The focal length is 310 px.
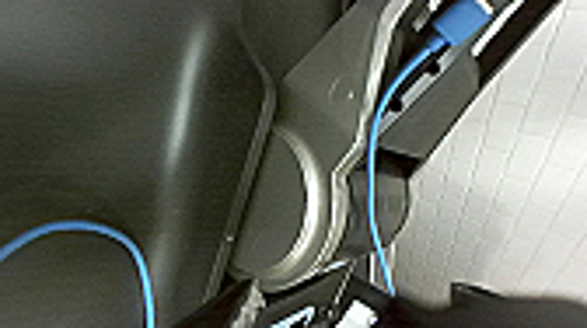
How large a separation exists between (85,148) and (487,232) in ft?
4.050

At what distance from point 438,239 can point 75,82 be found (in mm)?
1349

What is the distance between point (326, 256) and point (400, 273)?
1536 mm

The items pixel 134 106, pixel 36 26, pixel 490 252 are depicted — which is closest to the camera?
pixel 36 26

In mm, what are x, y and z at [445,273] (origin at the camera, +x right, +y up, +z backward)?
(671, -436, -1342)

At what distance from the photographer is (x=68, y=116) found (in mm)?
155

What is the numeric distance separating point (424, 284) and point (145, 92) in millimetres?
1603

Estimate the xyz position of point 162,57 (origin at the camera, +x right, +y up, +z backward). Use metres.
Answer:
(-0.075, 0.068, -0.185)

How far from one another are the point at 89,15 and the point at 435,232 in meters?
1.328

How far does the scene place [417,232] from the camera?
1.317 metres

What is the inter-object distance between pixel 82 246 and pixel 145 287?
5.1 centimetres

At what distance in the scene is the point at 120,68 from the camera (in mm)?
169

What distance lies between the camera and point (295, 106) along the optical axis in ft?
0.675

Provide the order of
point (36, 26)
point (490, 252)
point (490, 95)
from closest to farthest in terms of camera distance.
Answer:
point (36, 26), point (490, 95), point (490, 252)

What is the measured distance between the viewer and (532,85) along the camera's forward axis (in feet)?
2.521

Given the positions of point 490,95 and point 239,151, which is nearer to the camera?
point 239,151

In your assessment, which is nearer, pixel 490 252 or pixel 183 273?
pixel 183 273

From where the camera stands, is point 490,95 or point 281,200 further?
point 490,95

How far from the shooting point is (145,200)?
0.196 metres

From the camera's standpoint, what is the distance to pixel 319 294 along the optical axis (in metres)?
0.414

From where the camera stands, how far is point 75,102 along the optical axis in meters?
0.156

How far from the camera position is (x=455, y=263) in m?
1.268

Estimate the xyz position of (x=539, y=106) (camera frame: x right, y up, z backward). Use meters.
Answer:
(0.631, 0.167, -0.784)
